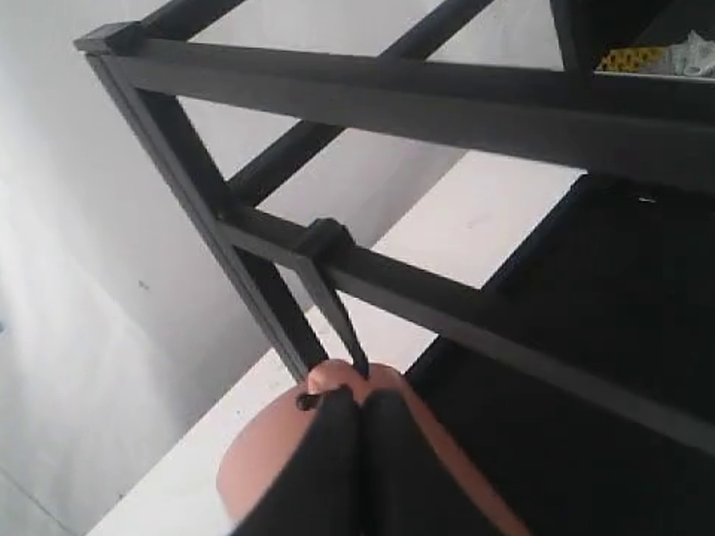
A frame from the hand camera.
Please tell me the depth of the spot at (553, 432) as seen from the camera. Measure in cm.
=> 32.2 centimeters
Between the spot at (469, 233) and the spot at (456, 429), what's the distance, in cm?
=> 42.3 centimeters
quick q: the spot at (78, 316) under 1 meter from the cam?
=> Yes
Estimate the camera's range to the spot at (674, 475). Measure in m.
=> 0.293 meters
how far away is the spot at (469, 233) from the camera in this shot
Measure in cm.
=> 74.2 centimeters
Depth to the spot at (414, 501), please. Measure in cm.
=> 8.3 centimeters
